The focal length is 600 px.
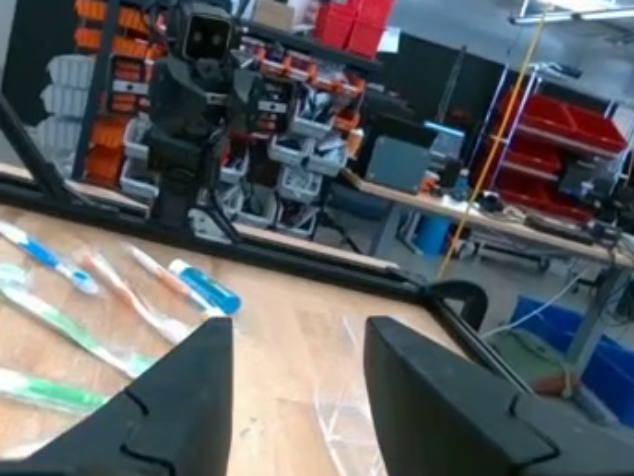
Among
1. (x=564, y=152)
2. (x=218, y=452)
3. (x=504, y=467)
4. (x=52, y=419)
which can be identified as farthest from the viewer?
(x=564, y=152)

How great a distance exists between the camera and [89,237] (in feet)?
2.23

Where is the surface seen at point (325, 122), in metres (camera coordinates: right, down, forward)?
(0.025, -0.454, 2.370)

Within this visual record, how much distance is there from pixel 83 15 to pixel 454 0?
145.10 inches

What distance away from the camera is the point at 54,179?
0.70 m

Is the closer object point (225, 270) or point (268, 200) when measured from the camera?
point (225, 270)

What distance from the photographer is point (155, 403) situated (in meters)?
0.07

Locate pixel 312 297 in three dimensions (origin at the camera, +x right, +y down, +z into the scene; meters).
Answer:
(-0.008, 0.073, 0.731)

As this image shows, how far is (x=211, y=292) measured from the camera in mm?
606

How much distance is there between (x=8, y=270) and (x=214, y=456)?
1.678 ft

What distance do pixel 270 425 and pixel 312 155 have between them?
6.508 ft

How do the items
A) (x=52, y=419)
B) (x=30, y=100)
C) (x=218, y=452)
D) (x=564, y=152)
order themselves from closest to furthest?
(x=218, y=452)
(x=52, y=419)
(x=30, y=100)
(x=564, y=152)

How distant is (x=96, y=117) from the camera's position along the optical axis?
8.205ft

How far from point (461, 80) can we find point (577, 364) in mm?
2997

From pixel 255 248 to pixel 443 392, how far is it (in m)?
0.71

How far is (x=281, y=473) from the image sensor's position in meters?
0.39

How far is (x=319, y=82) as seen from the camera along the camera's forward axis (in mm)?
2341

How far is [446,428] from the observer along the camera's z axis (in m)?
0.08

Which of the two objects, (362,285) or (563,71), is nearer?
(362,285)

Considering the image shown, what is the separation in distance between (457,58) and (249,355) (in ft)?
16.73

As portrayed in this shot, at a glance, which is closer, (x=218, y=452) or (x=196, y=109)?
(x=218, y=452)

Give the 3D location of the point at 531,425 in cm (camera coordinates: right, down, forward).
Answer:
(2.3, 2.1, 6.9)

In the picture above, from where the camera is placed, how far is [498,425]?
0.07m
